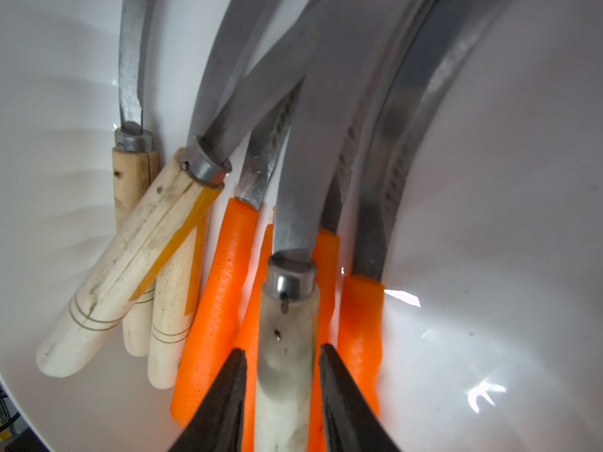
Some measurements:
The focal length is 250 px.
If pixel size alone were used to judge real size, would that method overestimate or underestimate the grey-bladed small sickle @ (456, 24) relative to the orange-handled sickle @ (215, 328)?
A) underestimate
B) overestimate
B

If this photo were rotated a quarter turn clockwise, would the orange-handled sickle @ (215, 328) end up above or below the grey-bladed small sickle @ (456, 24)?
A) below
B) above
B

From the camera's view, is it untrue that the grey-bladed small sickle @ (456, 24) is not to the right of the orange-handled sickle @ (215, 328)?
A) yes
B) no
A

